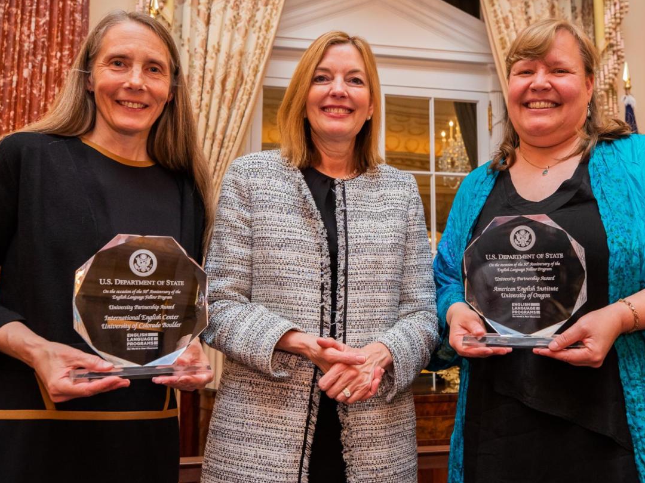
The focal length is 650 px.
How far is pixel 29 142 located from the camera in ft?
4.20

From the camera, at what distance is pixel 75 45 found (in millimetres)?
3646

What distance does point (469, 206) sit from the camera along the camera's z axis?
5.10 ft

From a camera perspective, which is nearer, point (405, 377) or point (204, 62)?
point (405, 377)

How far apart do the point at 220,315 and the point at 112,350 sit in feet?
1.02

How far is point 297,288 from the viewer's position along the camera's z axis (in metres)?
1.43

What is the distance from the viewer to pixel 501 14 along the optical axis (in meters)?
4.06

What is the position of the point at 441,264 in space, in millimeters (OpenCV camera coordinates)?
(303, 58, 1639)

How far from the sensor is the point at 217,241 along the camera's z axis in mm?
1473

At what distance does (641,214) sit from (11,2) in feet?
11.5

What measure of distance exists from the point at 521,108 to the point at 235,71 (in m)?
2.61

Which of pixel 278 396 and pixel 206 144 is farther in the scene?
pixel 206 144

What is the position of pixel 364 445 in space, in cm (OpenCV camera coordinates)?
(9, 43, 138)

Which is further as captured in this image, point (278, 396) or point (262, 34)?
point (262, 34)

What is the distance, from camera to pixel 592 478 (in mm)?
1222

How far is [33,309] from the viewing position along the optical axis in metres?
1.21

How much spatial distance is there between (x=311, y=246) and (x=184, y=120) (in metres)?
0.40

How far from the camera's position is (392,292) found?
1.49m

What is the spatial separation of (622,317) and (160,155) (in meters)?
0.99

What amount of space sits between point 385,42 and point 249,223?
308 centimetres

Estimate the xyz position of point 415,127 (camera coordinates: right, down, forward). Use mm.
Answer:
(624, -763, 4329)
